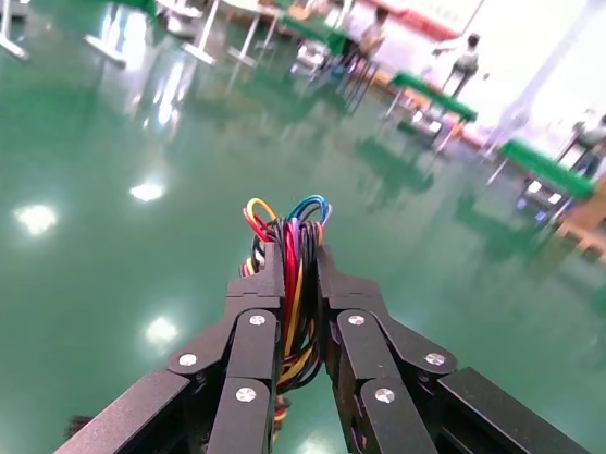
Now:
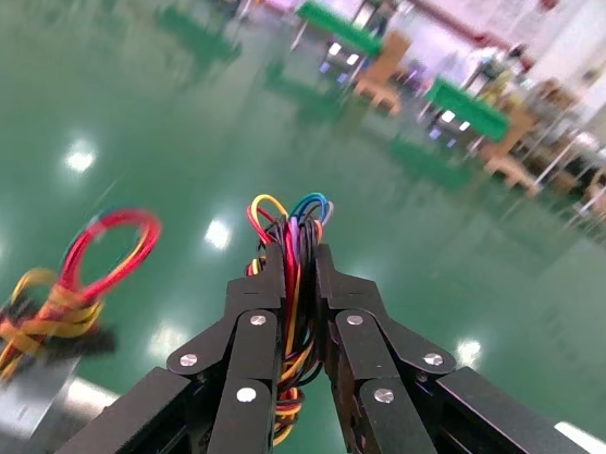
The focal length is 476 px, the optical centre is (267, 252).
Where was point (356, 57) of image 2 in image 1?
[559, 196]
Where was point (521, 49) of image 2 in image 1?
out of view
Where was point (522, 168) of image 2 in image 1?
out of view
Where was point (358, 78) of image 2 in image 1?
[562, 219]
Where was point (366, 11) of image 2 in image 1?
[575, 151]
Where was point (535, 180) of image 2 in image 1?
out of view
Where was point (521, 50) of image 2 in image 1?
out of view
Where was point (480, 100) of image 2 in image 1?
out of view
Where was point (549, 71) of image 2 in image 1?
out of view
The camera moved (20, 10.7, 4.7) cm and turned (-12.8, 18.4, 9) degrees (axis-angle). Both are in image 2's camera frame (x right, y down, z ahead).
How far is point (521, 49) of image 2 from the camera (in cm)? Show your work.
Match in image 1: out of view, so can't triangulate
Estimated depth ≈ 572.8 cm
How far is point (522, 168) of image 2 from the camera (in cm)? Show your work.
Match in image 1: out of view, so can't triangulate
Estimated depth ≈ 547.1 cm
